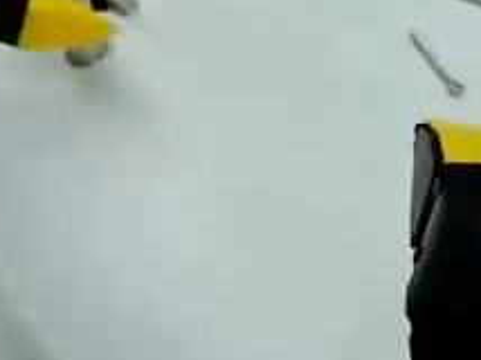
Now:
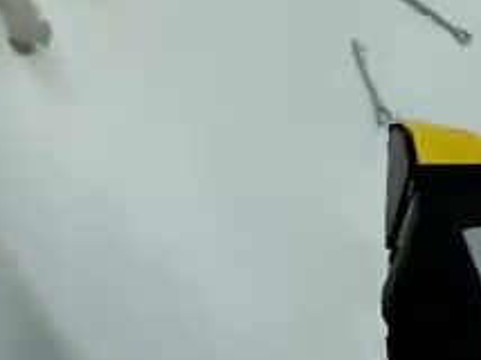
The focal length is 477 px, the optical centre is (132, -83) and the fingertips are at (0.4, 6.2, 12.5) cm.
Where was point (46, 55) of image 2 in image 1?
[109, 86]
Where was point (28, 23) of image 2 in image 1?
[92, 61]
